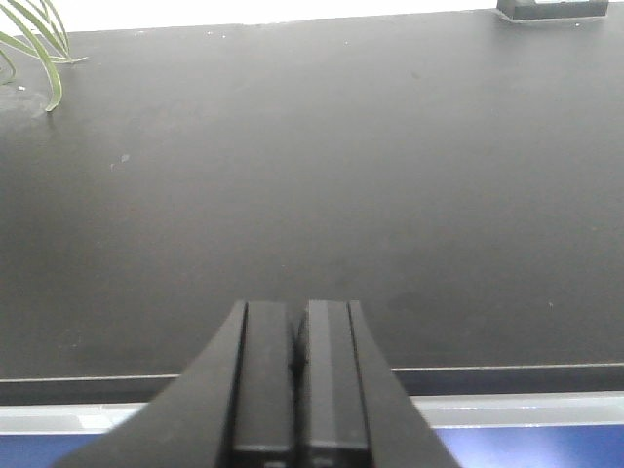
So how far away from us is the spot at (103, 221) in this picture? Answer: 0.374m
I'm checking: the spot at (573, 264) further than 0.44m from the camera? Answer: no
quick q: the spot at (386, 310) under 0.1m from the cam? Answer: no
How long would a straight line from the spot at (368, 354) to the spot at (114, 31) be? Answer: 1.005m
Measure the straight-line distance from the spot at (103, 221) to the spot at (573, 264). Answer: 0.330m
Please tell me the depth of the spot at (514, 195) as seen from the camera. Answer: 0.362m
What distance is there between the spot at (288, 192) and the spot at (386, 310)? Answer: 0.146m
